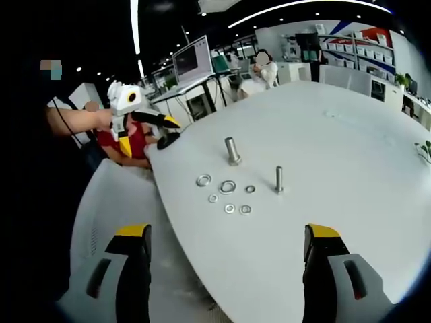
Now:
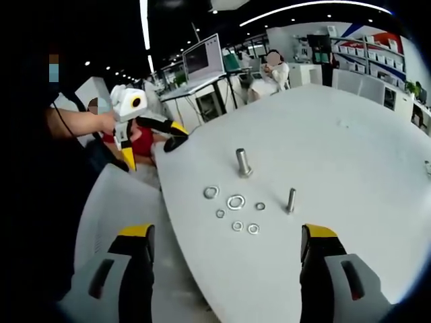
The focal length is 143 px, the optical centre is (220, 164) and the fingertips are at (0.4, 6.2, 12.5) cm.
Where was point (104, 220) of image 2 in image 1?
[100, 215]
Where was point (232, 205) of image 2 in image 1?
[224, 191]
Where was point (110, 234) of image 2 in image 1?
[106, 229]
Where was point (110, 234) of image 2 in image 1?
[106, 230]
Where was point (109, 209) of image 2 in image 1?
[105, 205]
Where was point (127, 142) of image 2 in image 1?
[124, 133]
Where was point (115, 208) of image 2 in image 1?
[111, 201]
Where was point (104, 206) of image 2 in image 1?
[99, 202]
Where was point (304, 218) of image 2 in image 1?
[293, 197]
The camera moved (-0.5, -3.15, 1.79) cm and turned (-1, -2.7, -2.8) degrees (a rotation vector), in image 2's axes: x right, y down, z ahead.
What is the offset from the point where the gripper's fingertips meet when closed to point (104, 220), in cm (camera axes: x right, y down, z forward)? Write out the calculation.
In image 1: (100, 215)
Lens distortion: too large to triangulate
Estimated depth ≈ 20.5 cm
Right of the camera ≈ -23.9 cm
Down from the camera ≈ 11.5 cm
Offset = (right, down, depth) − fingertips = (-23.9, 11.5, 20.5) − (0.4, 6.2, 12.5) = (-24.3, 5.3, 8.0) cm
Between the fingers? no
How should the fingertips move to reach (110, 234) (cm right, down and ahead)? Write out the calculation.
In image 1: (106, 229)
Lens distortion: too large to triangulate
Estimated depth ≈ 19.6 cm
Right of the camera ≈ -22.1 cm
Down from the camera ≈ 14.0 cm
Offset = (right, down, depth) − fingertips = (-22.1, 14.0, 19.6) − (0.4, 6.2, 12.5) = (-22.5, 7.8, 7.1) cm
Between the fingers? no
